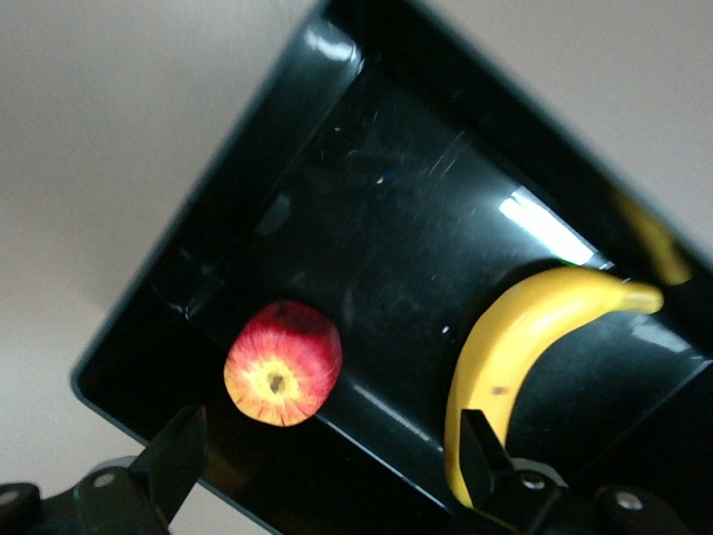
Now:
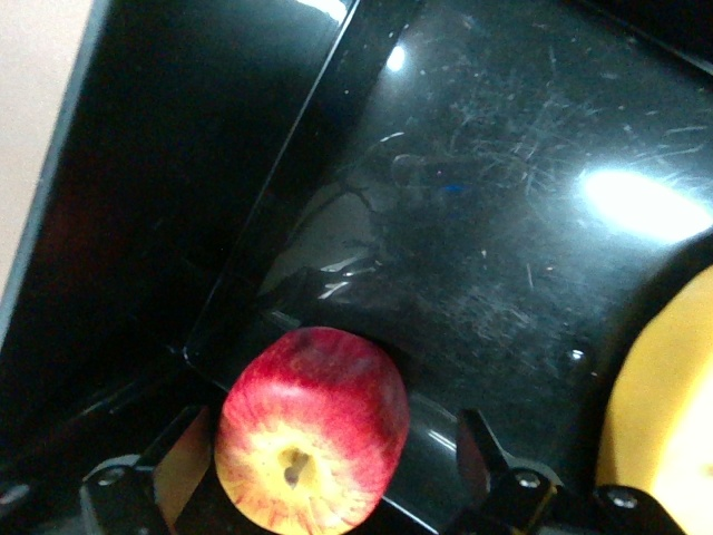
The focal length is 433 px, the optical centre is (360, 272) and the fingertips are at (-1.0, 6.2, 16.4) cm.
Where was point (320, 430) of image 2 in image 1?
[295, 360]
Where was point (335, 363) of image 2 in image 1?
[304, 323]
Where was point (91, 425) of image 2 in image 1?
[133, 354]
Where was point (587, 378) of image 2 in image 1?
[448, 343]
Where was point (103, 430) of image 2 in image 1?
[137, 358]
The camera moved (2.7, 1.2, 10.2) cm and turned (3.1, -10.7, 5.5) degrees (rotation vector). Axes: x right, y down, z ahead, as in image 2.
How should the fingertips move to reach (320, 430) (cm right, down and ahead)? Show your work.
In image 1: (295, 360)
Lens distortion: small
Corrected for the turn = (295, 360) rotated by (-3.1, 10.7, -5.5) degrees = (386, 386)
Disparity in x = 386 - 320 = 66 px
Pixels from centre = 386 - 360 = 26 px
Depth = (focal length × move right - pixels from centre × move ahead) / disparity = (433 × 2.7 - 26 × 10.2) / 66 = (1169.1 - 265.2) / 66 = 903.9 / 66 = 13.7 cm
Right of the camera = (x - centre x) × depth / focal length = (320 - 360) × 13.7 / 433 = -1.3 cm
Down from the camera = (y - centre y) × depth / focal length = (430 - 272) × 13.7 / 433 = 5.0 cm
From the fingertips = (right, down, depth) - fingertips = (-1.3, 5.0, 13.7) - (-1.0, 6.2, 16.4) = (-0.3, -1.2, -2.7) cm
Between the fingers? maybe
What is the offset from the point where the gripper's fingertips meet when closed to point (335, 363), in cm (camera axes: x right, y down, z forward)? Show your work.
In image 1: (304, 323)
Lens distortion: small
Corrected for the turn = (304, 323) rotated by (-3.1, 10.7, -5.5) degrees = (391, 348)
Disparity in x = 391 - 335 = 56 px
Pixels from centre = 391 - 360 = 31 px
Depth = (focal length × move right - pixels from centre × move ahead) / disparity = (433 × 2.7 - 31 × 10.2) / 56 = (1169.1 - 316.2) / 56 = 852.9 / 56 = 15.2 cm
Right of the camera = (x - centre x) × depth / focal length = (335 - 360) × 15.2 / 433 = -0.9 cm
Down from the camera = (y - centre y) × depth / focal length = (363 - 272) × 15.2 / 433 = 3.2 cm
From the fingertips = (right, down, depth) - fingertips = (-0.9, 3.2, 15.2) - (-1.0, 6.2, 16.4) = (0.1, -3.0, -1.2) cm
Between the fingers? no
